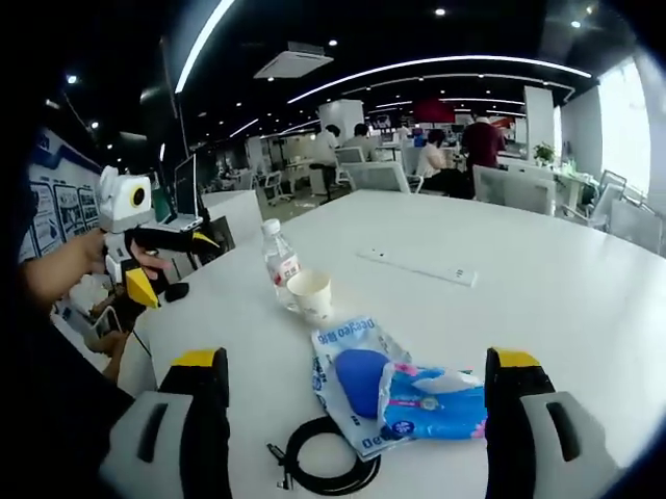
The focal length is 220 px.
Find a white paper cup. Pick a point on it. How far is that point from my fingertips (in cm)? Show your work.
Where the fingertips would meet: at (369, 343), depth ~ 12.8 cm
White paper cup: at (308, 286), depth ~ 37.2 cm
Forward = object depth - fingertip depth = 37.2 - 12.8 = 24.4 cm
Right of the fingertips ~ -8.6 cm
Down from the fingertips ~ 0.1 cm
Straight-line distance = sqrt(forward**2 + right**2 + down**2) = sqrt(24.4**2 + (-8.6)**2 + 0.1**2) = 25.9 cm
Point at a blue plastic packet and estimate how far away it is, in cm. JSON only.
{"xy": [427, 402], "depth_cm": 18.1}
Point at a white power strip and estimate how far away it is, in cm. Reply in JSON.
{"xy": [459, 276], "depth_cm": 43.6}
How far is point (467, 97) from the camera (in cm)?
386.4
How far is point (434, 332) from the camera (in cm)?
32.4
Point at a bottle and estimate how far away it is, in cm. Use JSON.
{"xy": [281, 257], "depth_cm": 36.5}
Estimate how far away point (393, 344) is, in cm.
29.8
